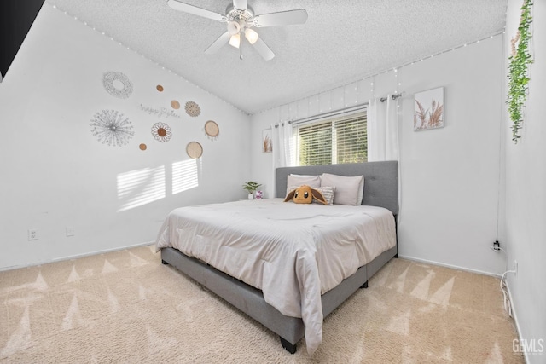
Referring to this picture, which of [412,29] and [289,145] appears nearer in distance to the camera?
[412,29]

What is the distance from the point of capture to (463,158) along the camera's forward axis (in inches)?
92.4

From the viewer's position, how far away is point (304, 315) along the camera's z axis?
1.19 metres

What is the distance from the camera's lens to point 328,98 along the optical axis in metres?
3.47

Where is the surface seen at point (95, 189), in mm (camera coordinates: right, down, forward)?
(-2349, 102, 2994)

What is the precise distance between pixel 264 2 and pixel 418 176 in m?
2.51

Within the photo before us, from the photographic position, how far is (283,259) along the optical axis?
1293 mm

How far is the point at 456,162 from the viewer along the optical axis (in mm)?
2385

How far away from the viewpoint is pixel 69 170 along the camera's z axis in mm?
2818

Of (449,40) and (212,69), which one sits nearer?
(449,40)

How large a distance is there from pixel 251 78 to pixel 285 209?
2260 millimetres

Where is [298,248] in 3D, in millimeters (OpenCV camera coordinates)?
(141, 372, 1262)

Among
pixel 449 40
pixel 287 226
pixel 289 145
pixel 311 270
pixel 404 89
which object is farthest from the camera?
pixel 289 145

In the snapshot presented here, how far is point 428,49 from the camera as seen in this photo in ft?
8.09

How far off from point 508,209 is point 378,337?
1603 mm

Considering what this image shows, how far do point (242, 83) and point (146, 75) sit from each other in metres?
1.45

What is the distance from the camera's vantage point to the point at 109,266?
255 cm

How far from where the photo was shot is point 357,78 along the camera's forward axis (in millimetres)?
3096

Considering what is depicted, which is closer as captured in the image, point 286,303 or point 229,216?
point 286,303

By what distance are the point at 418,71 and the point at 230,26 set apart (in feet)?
7.09

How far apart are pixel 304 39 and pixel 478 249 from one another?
290cm

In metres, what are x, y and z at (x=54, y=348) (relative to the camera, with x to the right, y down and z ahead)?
(-1.27, 0.97, 1.31)

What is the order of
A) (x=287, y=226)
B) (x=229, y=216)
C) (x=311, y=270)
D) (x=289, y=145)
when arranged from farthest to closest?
(x=289, y=145), (x=229, y=216), (x=287, y=226), (x=311, y=270)
